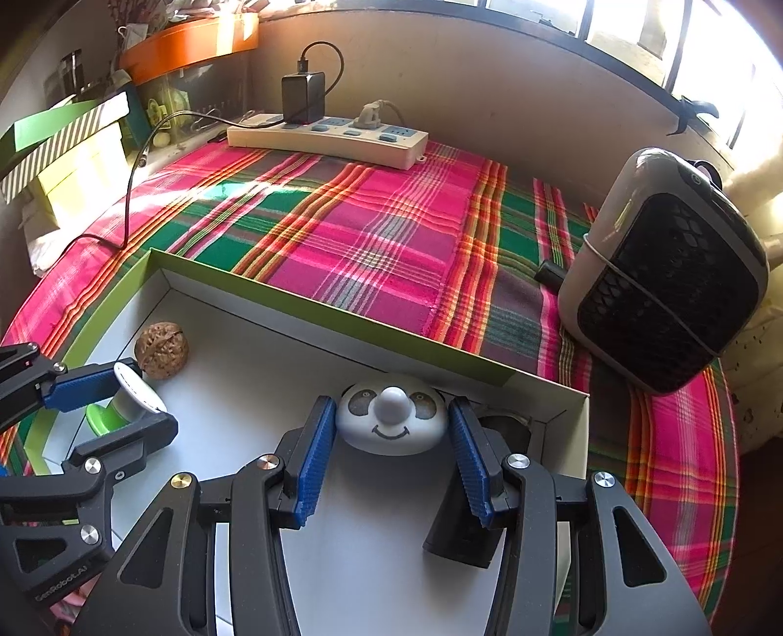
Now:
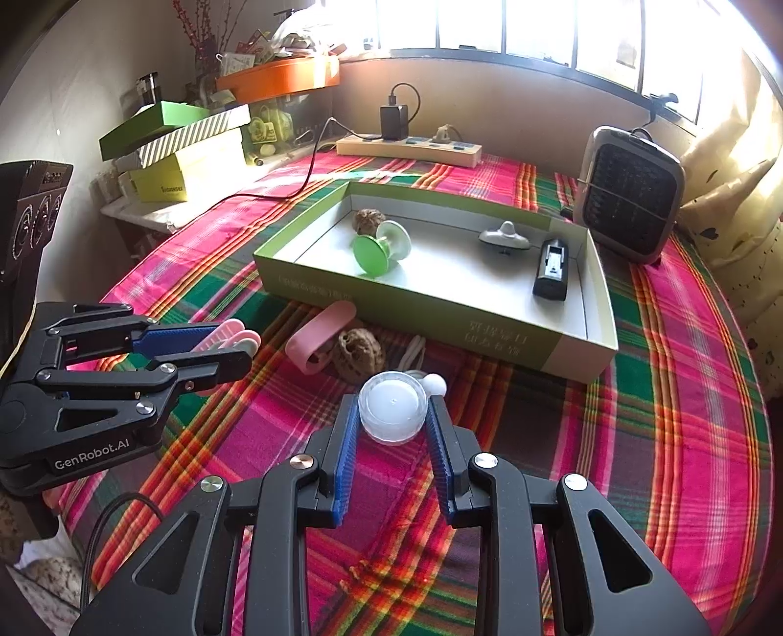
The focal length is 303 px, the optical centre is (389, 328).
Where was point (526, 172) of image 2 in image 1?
[490, 180]
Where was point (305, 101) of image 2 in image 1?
[207, 73]
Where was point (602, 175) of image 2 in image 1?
[636, 250]
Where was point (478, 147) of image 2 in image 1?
[422, 136]
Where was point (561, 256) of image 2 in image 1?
hidden
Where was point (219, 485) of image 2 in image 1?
on the gripper
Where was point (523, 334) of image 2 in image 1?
out of view
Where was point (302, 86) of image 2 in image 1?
[199, 56]
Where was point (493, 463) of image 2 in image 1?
on the gripper
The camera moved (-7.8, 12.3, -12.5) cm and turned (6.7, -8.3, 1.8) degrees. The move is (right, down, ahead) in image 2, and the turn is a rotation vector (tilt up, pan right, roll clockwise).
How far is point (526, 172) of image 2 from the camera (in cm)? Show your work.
Same point in image 1: (490, 180)
Lens distortion: too large to triangulate
Depth by eye ≈ 41.4 cm
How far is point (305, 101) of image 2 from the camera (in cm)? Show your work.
Same point in image 1: (207, 73)
Lens distortion: too large to triangulate
Depth by eye ≈ 49.2 cm
